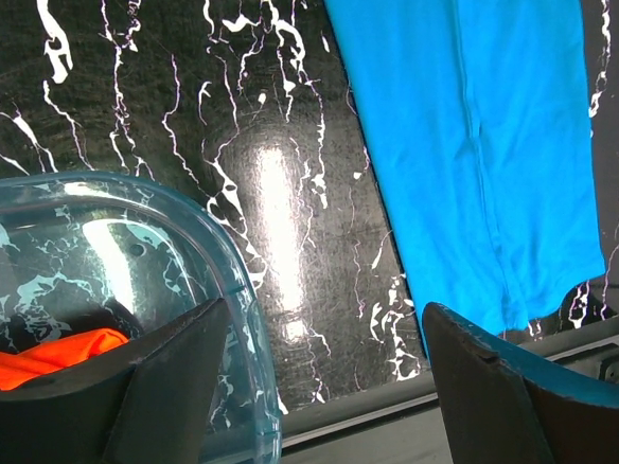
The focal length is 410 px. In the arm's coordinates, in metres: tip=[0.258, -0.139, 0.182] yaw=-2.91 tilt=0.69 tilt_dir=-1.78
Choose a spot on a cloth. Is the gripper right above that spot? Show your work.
Cloth: at (471, 87)
Spot straight below the gripper: (249, 229)
Offset right in the image: about 0.177 m
Offset up in the image: about 0.107 m
Image right, in the arm's axes = (cos(yaw), sin(yaw)) = (cos(-2.91), sin(-2.91)) = (-0.973, -0.230)
Image up, in the arm's axes = (-sin(yaw), cos(yaw)) = (0.230, -0.973)
Move = offset right * image right + offset up * image up = 0.177 * (-0.973, -0.230) + 0.107 * (0.230, -0.973) = (-0.148, -0.145) m
New position = tip + move = (0.258, -0.139) + (-0.148, -0.145) = (0.110, -0.284) m
Distance to move = sqrt((-0.148)^2 + (-0.145)^2) = 0.207 m
Lined up (within 0.02 m)? 0.207 >= 0.02, so no
